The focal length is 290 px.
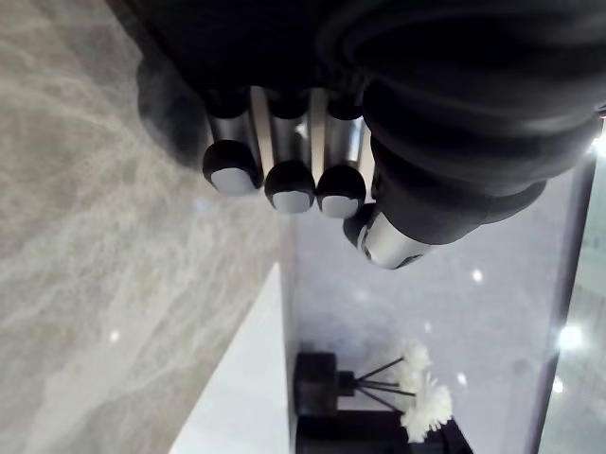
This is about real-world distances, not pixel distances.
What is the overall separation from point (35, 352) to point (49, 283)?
17 mm

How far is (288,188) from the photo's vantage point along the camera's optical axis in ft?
0.328

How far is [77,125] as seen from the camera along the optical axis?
0.221 ft

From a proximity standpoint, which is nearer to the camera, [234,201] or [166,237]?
[166,237]

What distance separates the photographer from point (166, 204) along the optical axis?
0.101 m

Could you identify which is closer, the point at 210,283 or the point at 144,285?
the point at 144,285

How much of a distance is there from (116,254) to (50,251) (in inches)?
0.75

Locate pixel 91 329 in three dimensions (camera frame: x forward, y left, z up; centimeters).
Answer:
(7.8, 6.1, -2.6)

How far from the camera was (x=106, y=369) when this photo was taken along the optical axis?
8.6 cm

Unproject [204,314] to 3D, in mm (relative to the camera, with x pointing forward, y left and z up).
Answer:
(134, 51, -37)

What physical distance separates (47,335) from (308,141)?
0.304 ft

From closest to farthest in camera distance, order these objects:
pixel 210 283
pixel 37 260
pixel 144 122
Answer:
1. pixel 37 260
2. pixel 144 122
3. pixel 210 283

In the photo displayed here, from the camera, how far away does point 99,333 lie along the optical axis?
0.266 ft

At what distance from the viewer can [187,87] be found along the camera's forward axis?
10.2 cm

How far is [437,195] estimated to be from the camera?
0.209 feet

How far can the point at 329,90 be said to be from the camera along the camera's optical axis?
0.085 meters

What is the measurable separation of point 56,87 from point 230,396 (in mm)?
209

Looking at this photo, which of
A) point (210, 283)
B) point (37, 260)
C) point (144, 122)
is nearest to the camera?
point (37, 260)

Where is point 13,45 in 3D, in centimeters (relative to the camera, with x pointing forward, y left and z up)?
(5.3, 5.8, 3.8)

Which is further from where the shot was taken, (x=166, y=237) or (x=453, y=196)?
(x=166, y=237)

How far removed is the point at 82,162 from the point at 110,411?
3.02 inches

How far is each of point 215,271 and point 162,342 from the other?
39mm

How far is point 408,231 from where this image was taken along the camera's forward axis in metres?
0.081
